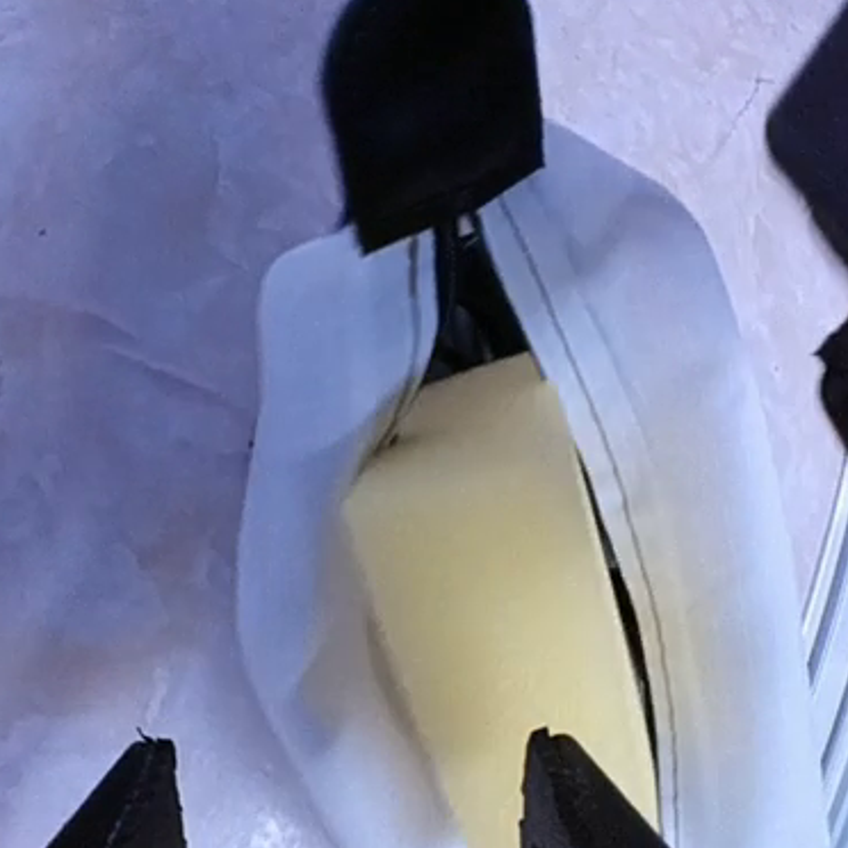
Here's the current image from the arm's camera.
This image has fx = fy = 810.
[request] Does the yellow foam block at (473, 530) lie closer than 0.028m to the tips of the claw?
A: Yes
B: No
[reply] B
